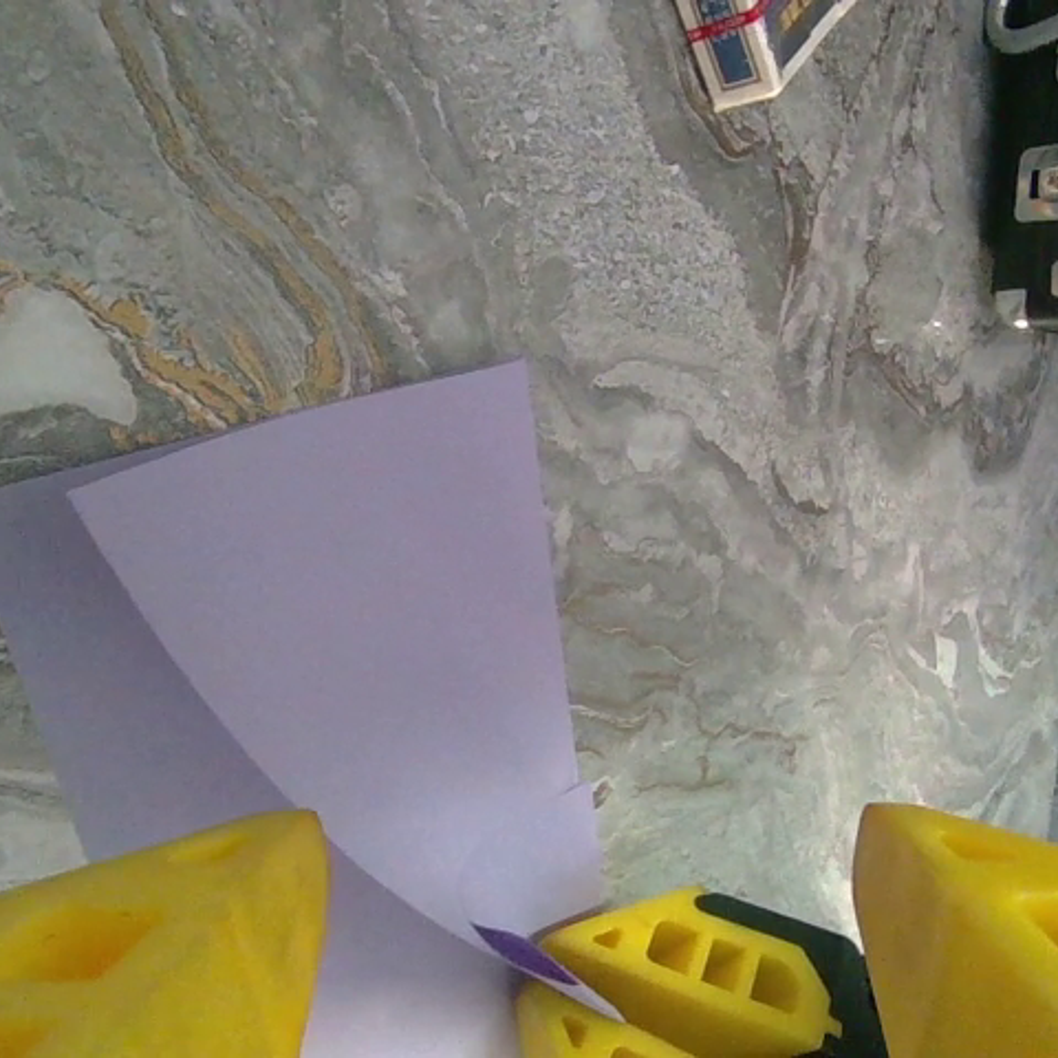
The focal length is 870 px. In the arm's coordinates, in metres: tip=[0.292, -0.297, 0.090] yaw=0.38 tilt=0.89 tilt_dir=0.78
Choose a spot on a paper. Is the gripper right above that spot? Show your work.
Paper: pixel (296, 607)
Going straight down, the gripper lands at: (250, 701)
Error right in the image: about 0.009 m
Error up in the image: about 0.015 m
Image right, in the arm's axes = (cos(yaw), sin(yaw)) = (cos(0.38), sin(0.38)) = (0.929, 0.371)
Image up, in the arm's axes = (-sin(yaw), cos(yaw)) = (-0.371, 0.929)
Move = error right * image right + error up * image up = 0.009 * (0.929, 0.371) + 0.015 * (-0.371, 0.929) = (0.003, 0.017) m
Target = tip + move = (0.292, -0.297) + (0.003, 0.017) = (0.295, -0.280) m
Distance to move = sqrt(0.003^2 + 0.017^2) = 0.017 m
Lined up (within 0.02 m)? 0.017 < 0.02, so yes
